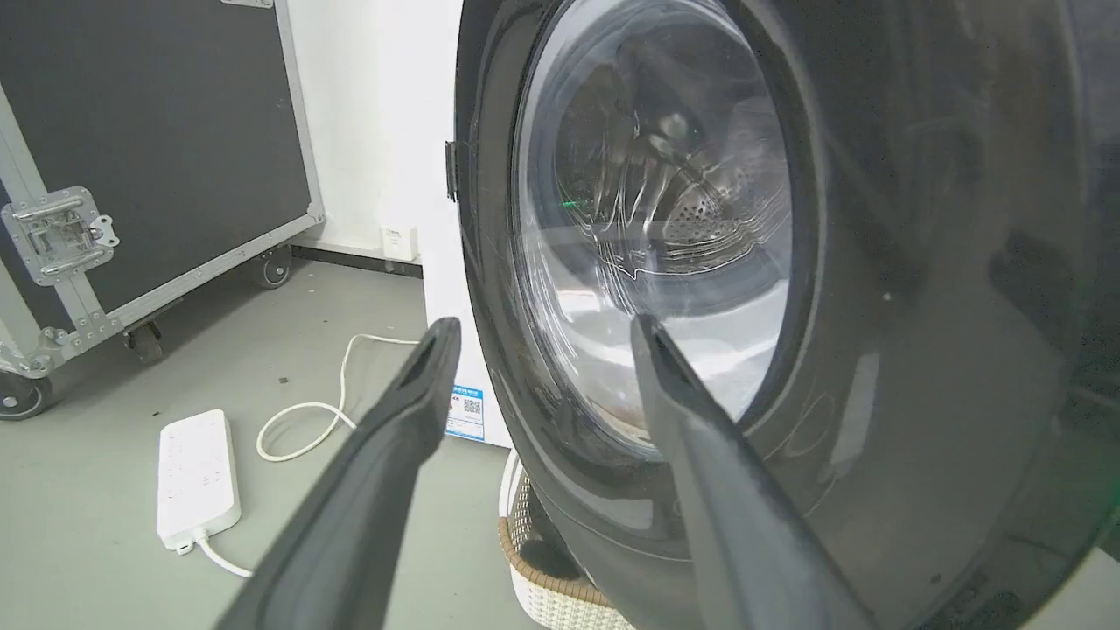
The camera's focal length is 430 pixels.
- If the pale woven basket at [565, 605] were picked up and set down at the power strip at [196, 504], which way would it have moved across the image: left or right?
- left
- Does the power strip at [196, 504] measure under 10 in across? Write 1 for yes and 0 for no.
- 1
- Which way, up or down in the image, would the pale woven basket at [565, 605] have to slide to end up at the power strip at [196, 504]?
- up
